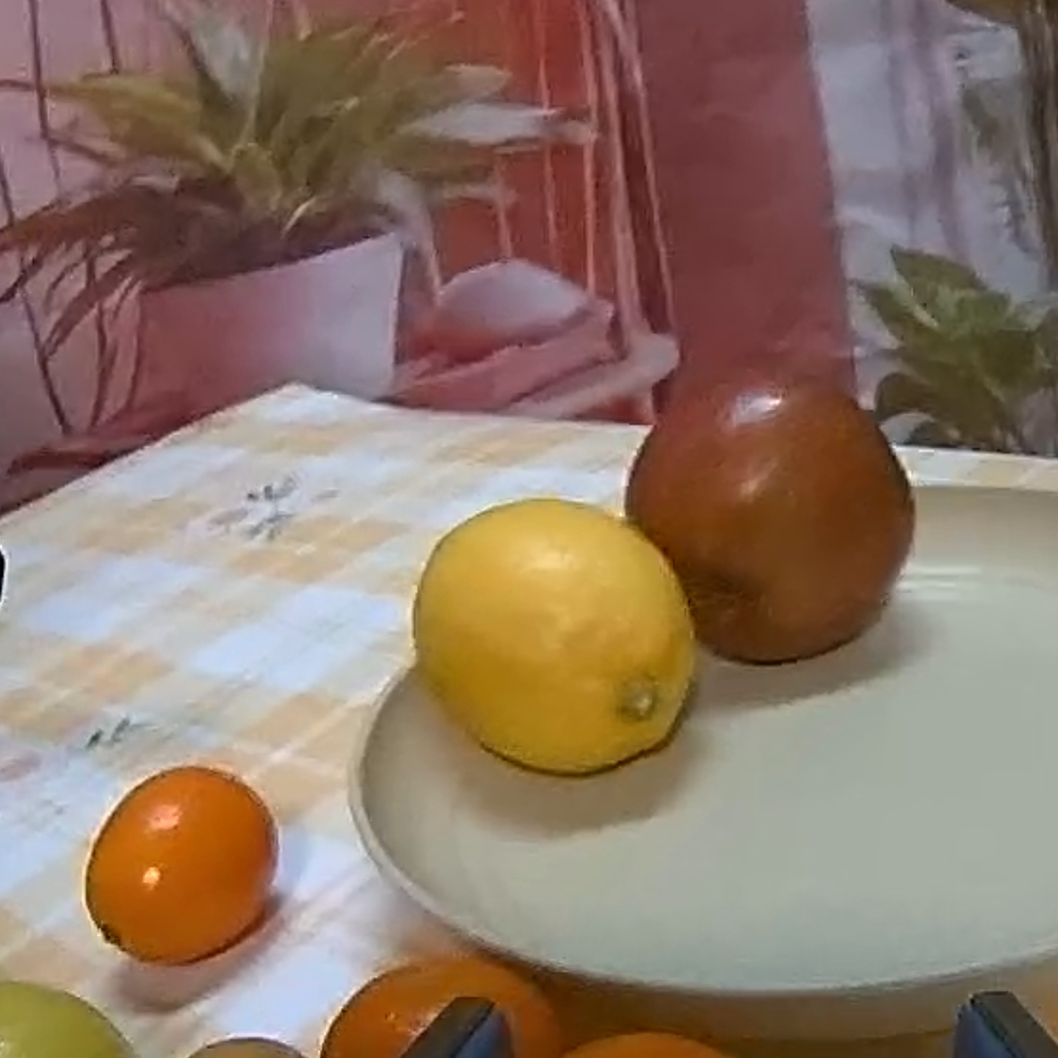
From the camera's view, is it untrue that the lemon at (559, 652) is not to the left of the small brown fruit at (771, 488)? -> yes
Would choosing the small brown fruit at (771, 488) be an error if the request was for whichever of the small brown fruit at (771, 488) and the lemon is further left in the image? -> yes
